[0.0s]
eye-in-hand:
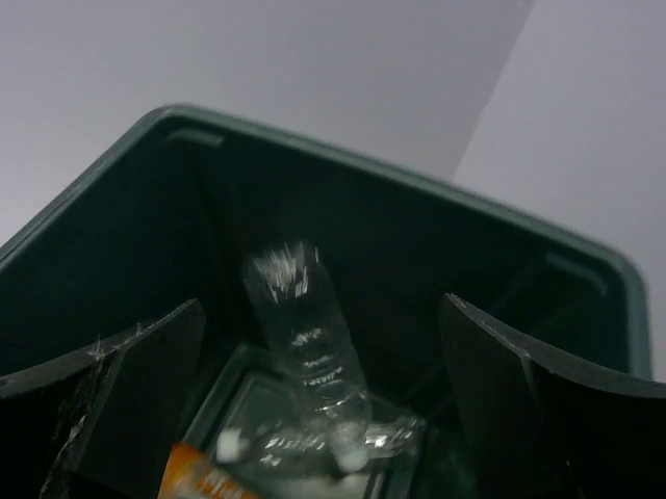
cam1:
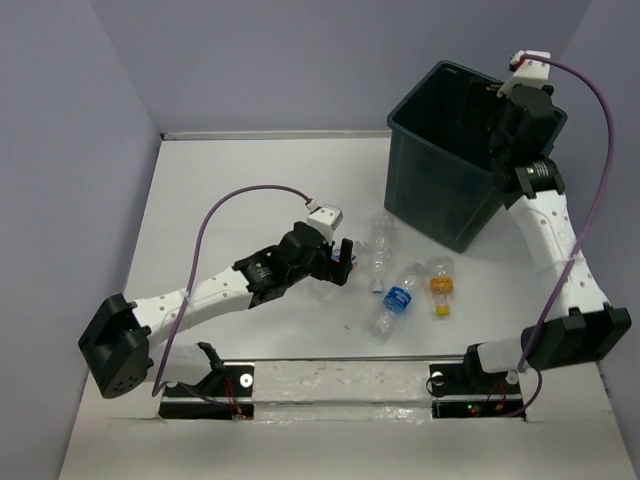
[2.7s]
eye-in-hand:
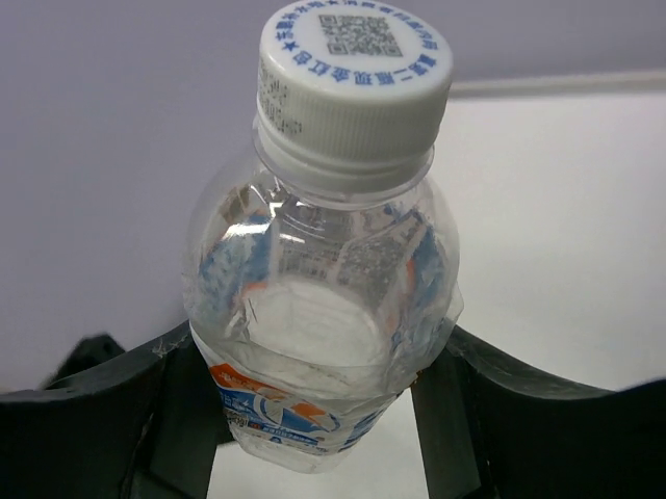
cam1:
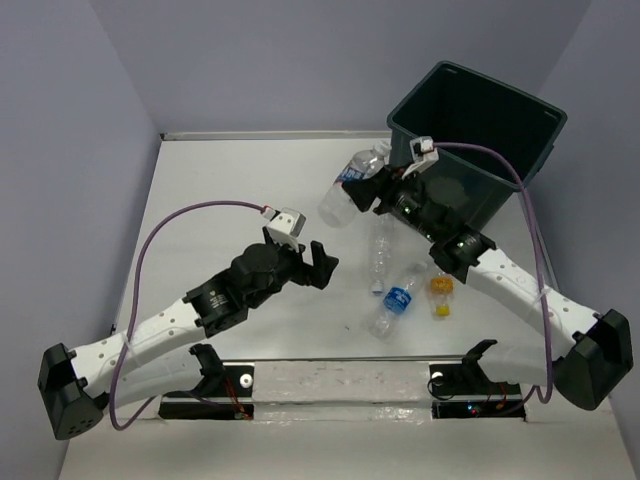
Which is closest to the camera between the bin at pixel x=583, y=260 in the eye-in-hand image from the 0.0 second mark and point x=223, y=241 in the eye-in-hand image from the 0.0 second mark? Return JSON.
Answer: {"answer": "bin at pixel x=583, y=260 in the eye-in-hand image from the 0.0 second mark"}
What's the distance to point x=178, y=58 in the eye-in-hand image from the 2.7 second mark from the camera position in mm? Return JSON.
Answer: {"answer_mm": 647}
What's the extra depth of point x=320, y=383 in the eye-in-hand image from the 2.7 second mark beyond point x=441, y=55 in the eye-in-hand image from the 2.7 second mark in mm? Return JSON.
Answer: {"answer_mm": 23}
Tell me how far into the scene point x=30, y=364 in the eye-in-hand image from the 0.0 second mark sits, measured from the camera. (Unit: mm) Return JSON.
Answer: {"answer_mm": 214}
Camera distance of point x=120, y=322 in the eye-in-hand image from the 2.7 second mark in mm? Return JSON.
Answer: {"answer_mm": 692}
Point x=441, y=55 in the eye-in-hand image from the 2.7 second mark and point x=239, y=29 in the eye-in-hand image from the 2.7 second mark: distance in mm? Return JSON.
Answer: {"answer_mm": 735}
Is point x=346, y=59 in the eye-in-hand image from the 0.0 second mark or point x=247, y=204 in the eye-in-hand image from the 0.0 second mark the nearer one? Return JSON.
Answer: {"answer": "point x=247, y=204 in the eye-in-hand image from the 0.0 second mark"}
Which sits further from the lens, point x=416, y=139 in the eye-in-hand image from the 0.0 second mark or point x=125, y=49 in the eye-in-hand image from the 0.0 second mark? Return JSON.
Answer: {"answer": "point x=416, y=139 in the eye-in-hand image from the 0.0 second mark"}
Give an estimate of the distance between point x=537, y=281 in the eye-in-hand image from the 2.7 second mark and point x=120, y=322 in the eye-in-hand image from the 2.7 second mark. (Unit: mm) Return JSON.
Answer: {"answer_mm": 639}
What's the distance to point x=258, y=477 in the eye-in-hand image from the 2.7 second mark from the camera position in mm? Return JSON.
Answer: {"answer_mm": 478}
